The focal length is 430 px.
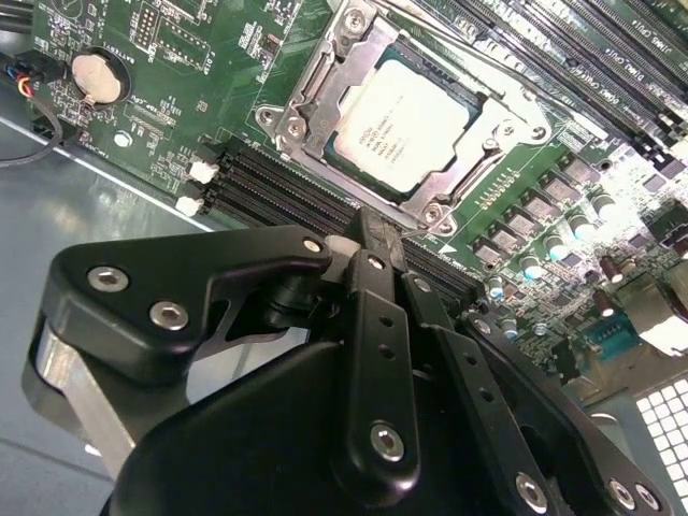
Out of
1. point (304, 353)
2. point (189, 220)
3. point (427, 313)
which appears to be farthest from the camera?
point (189, 220)

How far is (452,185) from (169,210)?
5.26 inches

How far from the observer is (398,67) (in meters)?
0.153

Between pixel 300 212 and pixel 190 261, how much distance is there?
4.68 inches

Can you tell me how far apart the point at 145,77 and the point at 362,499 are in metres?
0.180

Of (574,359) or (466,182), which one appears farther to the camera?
(574,359)

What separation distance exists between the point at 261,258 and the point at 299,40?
10.1 cm

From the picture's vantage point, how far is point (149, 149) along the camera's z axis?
0.197 metres

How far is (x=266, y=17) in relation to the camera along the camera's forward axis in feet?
0.512

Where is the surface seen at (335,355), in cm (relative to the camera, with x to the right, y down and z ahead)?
(-0.1, 2.1, 8.8)

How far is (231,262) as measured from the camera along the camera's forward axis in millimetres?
93

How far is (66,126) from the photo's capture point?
0.193 metres

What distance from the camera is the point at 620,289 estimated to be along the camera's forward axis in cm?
20.8

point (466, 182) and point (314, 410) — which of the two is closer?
point (314, 410)

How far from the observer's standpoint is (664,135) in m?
0.153

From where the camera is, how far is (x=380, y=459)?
6.2 centimetres

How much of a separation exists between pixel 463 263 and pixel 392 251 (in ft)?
0.269

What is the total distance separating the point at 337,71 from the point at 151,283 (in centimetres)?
11.4

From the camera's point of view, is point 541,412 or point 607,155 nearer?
point 541,412

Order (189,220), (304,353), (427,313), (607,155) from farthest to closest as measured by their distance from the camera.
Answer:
(189,220) > (607,155) > (427,313) > (304,353)

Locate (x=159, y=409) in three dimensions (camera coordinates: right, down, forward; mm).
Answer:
(-30, 25, 69)

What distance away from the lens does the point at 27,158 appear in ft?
0.567

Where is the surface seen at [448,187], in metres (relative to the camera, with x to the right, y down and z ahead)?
(0.045, -0.029, 0.182)
